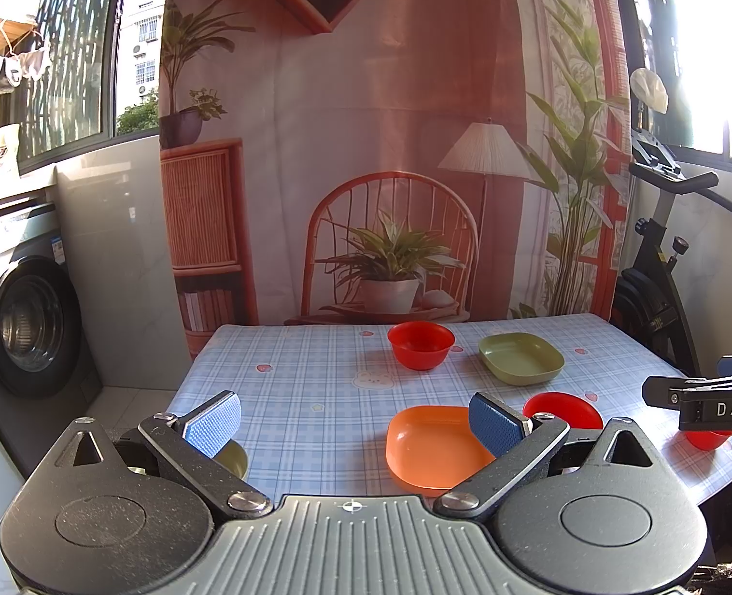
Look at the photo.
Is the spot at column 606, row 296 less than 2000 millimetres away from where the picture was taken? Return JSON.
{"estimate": true}
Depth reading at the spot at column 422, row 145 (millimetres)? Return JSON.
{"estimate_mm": 658}
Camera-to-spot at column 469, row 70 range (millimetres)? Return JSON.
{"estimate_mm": 598}
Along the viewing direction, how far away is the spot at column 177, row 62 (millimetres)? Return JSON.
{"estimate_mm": 535}
